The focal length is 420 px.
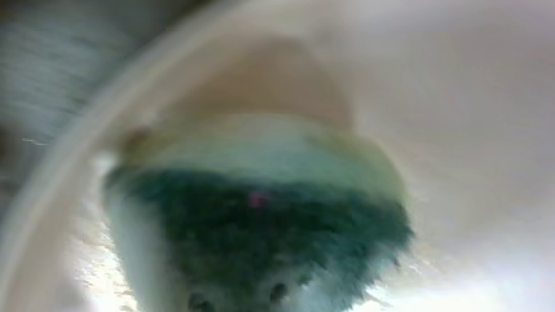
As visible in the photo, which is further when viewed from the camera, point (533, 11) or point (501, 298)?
point (501, 298)

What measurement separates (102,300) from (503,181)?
0.092 metres

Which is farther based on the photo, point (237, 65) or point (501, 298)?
point (501, 298)

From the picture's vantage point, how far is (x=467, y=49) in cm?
8.6

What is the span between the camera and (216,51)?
7.6cm

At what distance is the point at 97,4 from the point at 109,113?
1.9 centimetres

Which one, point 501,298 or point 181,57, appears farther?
point 501,298

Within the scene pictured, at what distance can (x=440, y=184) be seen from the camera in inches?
3.70

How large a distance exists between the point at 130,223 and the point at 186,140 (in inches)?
0.72

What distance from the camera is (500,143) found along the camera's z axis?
9.4cm

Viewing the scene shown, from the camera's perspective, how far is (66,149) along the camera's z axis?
0.259ft

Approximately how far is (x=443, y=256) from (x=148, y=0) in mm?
84

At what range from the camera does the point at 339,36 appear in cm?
8.0

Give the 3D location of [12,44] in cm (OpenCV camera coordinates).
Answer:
(-4.8, -2.0, 7.4)

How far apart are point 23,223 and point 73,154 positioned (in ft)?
0.060

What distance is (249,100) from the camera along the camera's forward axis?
0.261 feet

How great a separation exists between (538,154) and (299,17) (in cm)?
6.2

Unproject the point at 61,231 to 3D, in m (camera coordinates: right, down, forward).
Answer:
(-0.043, 0.015, 0.081)

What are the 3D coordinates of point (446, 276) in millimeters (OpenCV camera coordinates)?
(40, 29, 101)

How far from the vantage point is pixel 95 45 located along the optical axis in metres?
0.077

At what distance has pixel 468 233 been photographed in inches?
3.88
